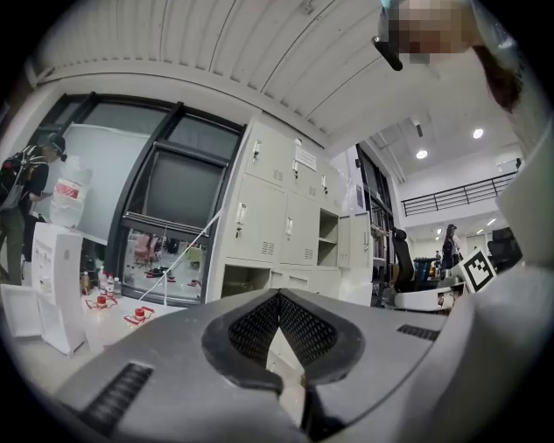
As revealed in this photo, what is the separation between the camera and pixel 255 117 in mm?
1358

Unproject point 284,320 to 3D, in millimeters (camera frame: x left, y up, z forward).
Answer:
(-6, -81, 94)

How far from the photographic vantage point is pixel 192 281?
1.101m

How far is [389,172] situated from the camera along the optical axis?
4445 millimetres

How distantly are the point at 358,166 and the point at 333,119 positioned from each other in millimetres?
1353

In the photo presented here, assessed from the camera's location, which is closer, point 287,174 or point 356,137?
point 287,174

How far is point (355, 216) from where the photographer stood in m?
0.947

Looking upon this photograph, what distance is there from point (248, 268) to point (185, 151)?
4.380 ft

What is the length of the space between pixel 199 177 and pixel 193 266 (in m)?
0.927

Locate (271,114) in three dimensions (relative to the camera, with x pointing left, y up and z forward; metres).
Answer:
(0.071, 1.416, 1.449)

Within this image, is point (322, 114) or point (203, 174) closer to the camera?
point (203, 174)

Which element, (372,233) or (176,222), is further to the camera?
(372,233)

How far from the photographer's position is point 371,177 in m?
3.781

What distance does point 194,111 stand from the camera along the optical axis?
127.9 centimetres

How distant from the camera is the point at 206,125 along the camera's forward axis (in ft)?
4.704

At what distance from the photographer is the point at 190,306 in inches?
39.07

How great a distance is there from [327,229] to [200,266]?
4.190 ft

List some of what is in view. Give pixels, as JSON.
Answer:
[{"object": "person", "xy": [24, 182]}]
